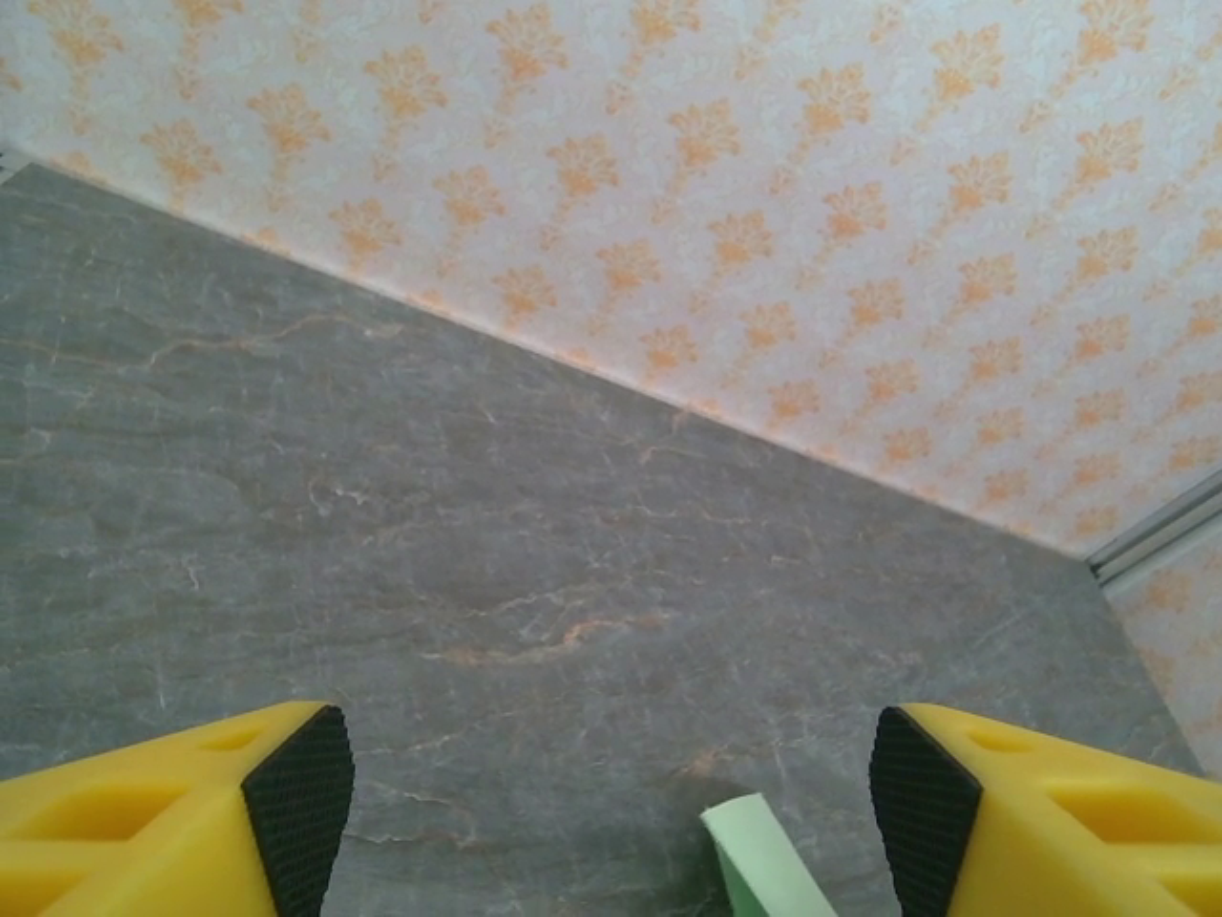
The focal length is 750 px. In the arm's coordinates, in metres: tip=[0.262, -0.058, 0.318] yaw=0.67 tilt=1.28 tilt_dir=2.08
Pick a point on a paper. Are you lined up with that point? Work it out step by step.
Paper: pixel (764, 862)
Where the gripper would land if it went straight down: below the picture
Gap right in the picture ≈ 0.243 m
Gap up in the picture ≈ 0.099 m
Picture right, in the arm's axes = (cos(yaw), sin(yaw)) = (cos(0.67), sin(0.67)) = (0.784, 0.621)
Picture up, in the arm's axes = (-sin(yaw), cos(yaw)) = (-0.621, 0.784)
Move = gap right · picture right + gap up · picture up = 0.243 · (0.784, 0.621) + 0.099 · (-0.621, 0.784) = (0.129, 0.229) m
Target = tip + move = (0.262, -0.058) + (0.129, 0.229) = (0.391, 0.171) m
Distance to move = √(0.129² + 0.229²) = 0.263 m
Lined up (within 0.02 m)? 0.263 ≥ 0.02, so no
